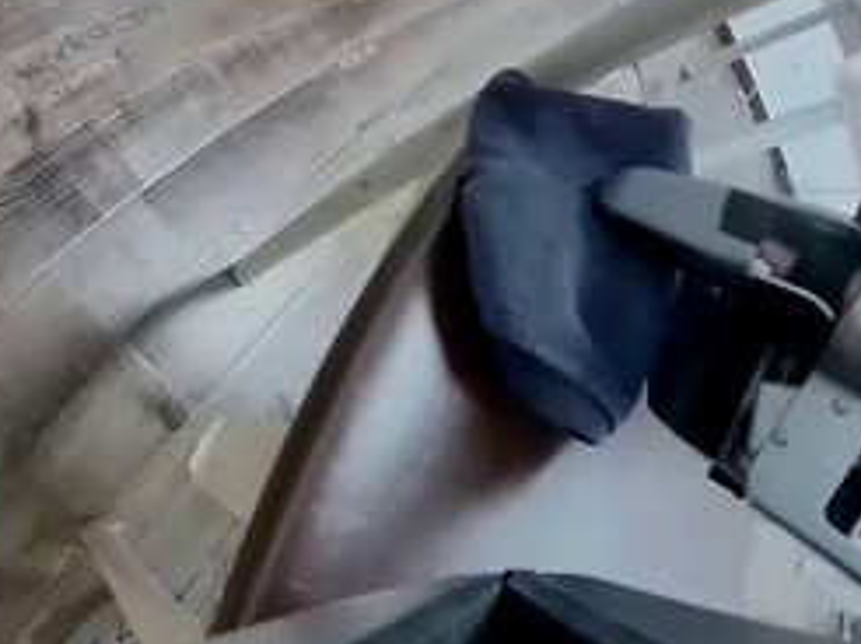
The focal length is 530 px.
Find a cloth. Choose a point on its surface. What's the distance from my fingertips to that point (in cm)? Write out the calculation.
Where the fingertips would meet: at (535, 573), depth ≈ 11.0 cm
Cloth: at (572, 309), depth ≈ 21.3 cm
Forward = object depth - fingertip depth = 21.3 - 11.0 = 10.3 cm
Right of the fingertips ≈ 2.2 cm
Down from the fingertips ≈ -6.2 cm
Distance = sqrt(forward^2 + right^2 + down^2) = sqrt(10.3^2 + 2.2^2 + (-6.2)^2) = 12.2 cm
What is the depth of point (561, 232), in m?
0.219
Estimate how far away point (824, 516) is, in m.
0.148
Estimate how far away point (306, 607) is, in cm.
13.6
